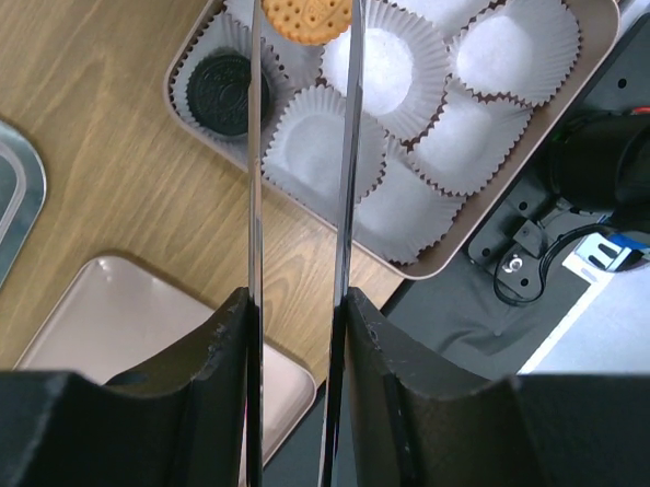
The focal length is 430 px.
### To come in line with the stationary gripper, must the black cookie located at (220, 91) move to the left?
no

### Relative to the photo, should the black cookie located at (220, 91) be pushed down or up so it arrives at the round orange cookie located at (305, 8)?
up

### Along the gripper's pointing axis, does a displacement of 20 cm bring the fingertips beyond the plane level with the black cookie located at (220, 91)?
yes

